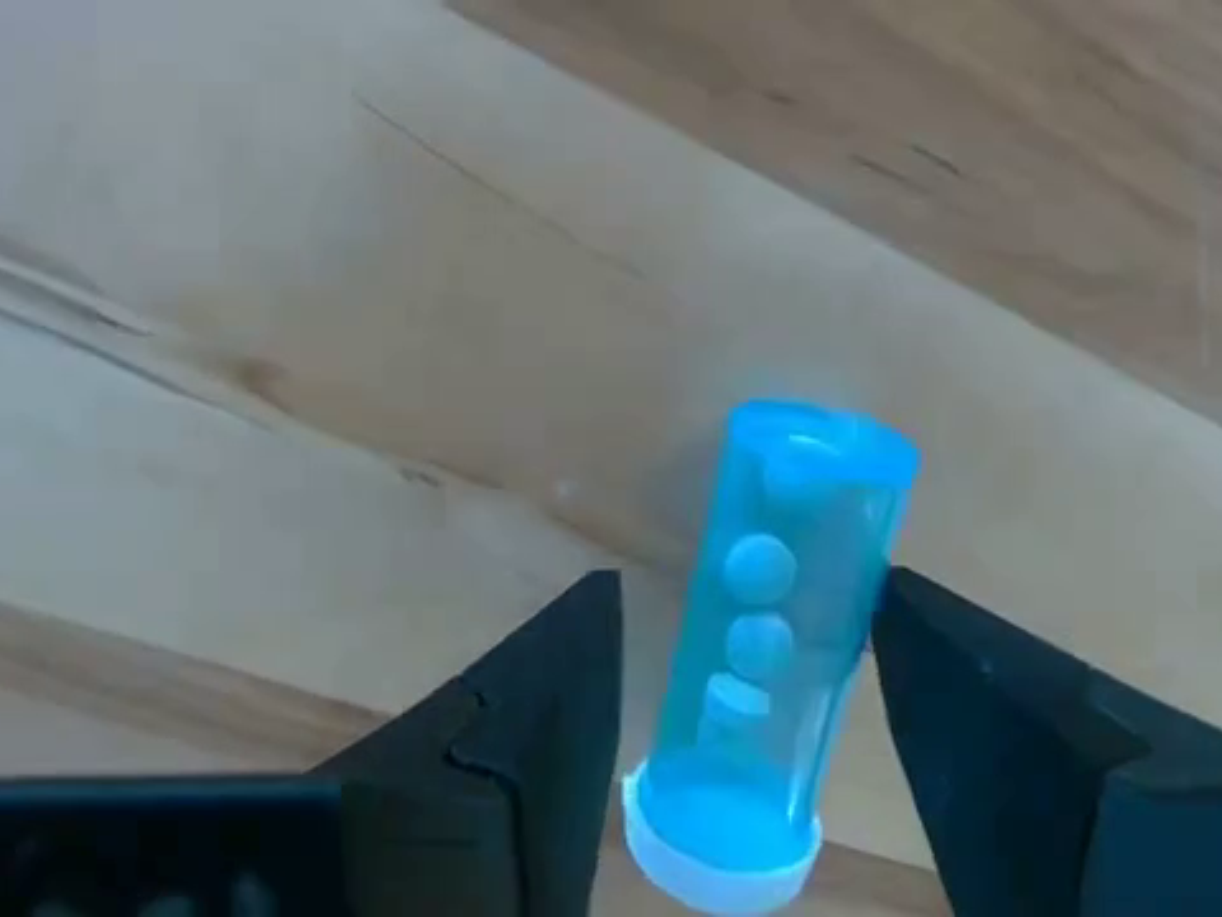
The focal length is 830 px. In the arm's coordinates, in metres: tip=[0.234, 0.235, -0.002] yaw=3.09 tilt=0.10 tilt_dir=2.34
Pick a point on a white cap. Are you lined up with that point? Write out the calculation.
White cap: pixel (698, 880)
Spot straight below the gripper: (762, 600)
Gap right in the image ≈ -0.009 m
Gap up in the image ≈ -0.031 m
Image right, in the arm's axes = (cos(yaw), sin(yaw)) = (cos(3.09), sin(3.09)) = (-0.999, 0.052)
Image up, in the arm's axes = (-sin(yaw), cos(yaw)) = (-0.052, -0.999)
Move = gap right × image right + gap up × image up = -0.009 × (-0.999, 0.052) + (-0.031) × (-0.052, -0.999) = (0.011, 0.031) m
New position = tip + move = (0.234, 0.235) + (0.011, 0.031) = (0.245, 0.266) m
Distance to move = √(0.011² + 0.031²) = 0.033 m
Lined up (within 0.02 m)? 0.033 ≥ 0.02, so no
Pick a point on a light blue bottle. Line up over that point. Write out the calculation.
Light blue bottle: pixel (815, 469)
Spot straight below the gripper: (762, 600)
Gap right in the image ≈ 0.005 m
Gap up in the image ≈ 0.021 m
Image right, in the arm's axes = (cos(yaw), sin(yaw)) = (cos(3.09), sin(3.09)) = (-0.999, 0.052)
Image up, in the arm's axes = (-sin(yaw), cos(yaw)) = (-0.052, -0.999)
Move = gap right × image right + gap up × image up = 0.005 × (-0.999, 0.052) + 0.021 × (-0.052, -0.999) = (-0.006, -0.021) m
New position = tip + move = (0.234, 0.235) + (-0.006, -0.021) = (0.228, 0.214) m
Distance to move = √((-0.006)² + (-0.021)²) = 0.022 m
Lined up already (within 0.02 m)? 0.022 ≥ 0.02, so no
